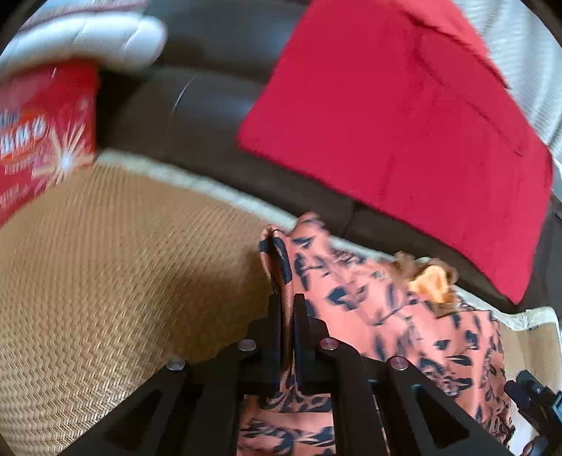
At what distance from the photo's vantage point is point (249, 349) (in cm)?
7.2

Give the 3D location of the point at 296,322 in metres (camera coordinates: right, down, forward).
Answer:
(0.007, 0.040, 0.090)

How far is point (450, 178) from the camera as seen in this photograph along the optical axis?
29.4 centimetres

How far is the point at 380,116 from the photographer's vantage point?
0.28 meters

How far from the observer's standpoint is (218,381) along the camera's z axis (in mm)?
56

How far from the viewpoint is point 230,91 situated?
0.29 m

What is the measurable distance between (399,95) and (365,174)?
0.15 meters

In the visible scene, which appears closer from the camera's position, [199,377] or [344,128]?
[199,377]

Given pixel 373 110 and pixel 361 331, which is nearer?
pixel 361 331

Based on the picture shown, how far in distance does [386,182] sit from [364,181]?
0.117 feet

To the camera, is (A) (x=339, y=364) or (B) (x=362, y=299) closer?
(A) (x=339, y=364)

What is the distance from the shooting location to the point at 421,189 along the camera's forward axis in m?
0.30

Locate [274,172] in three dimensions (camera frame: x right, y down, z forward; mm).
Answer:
(-9, -78, 309)

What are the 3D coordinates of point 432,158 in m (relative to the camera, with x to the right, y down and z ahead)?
(0.238, -0.113, 0.290)

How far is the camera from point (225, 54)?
0.898ft

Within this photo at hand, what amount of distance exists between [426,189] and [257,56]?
0.33 meters

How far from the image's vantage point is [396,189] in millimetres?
304

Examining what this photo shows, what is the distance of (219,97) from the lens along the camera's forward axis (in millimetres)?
286

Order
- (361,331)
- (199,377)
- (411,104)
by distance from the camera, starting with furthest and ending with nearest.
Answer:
(411,104) > (361,331) > (199,377)

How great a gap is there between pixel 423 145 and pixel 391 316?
26.5 cm

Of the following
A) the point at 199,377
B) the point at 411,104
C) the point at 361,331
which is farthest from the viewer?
the point at 411,104

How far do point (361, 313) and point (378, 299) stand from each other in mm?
32

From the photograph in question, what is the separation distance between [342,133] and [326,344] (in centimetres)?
28.6
